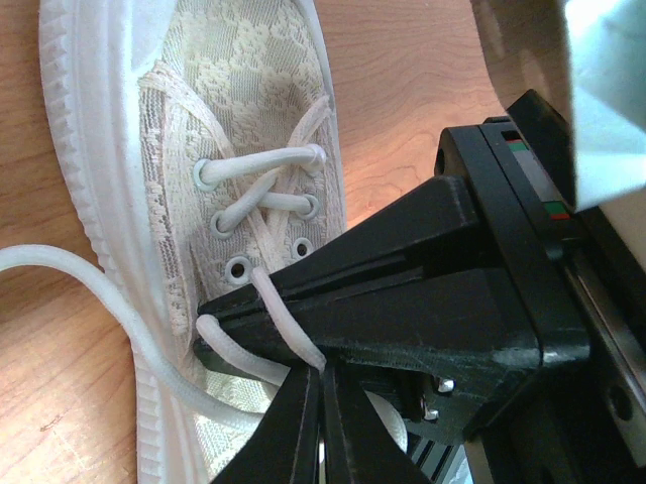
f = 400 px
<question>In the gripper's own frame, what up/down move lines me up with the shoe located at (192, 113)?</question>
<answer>You'd move 0.059 m up.</answer>
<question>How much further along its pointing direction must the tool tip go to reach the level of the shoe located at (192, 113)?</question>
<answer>Around 0.037 m forward.</answer>
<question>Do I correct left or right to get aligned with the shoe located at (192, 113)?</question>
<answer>I'd say left.</answer>
